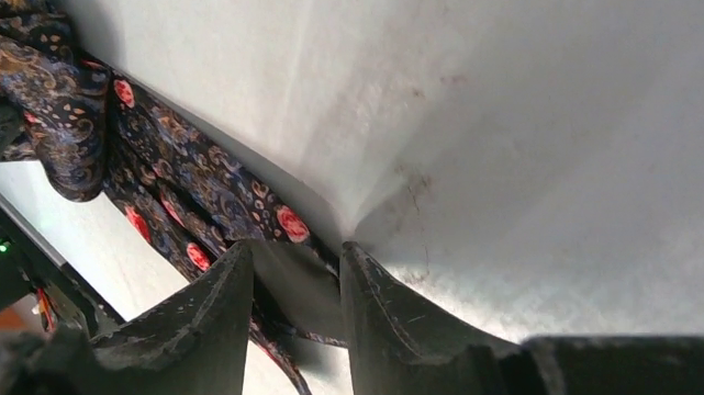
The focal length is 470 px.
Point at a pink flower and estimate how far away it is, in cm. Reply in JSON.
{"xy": [294, 227], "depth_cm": 15.4}
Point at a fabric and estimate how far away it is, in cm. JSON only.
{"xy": [113, 143], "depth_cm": 20.2}
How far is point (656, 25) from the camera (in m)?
0.08
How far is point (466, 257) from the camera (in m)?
0.12
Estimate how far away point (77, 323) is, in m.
0.41
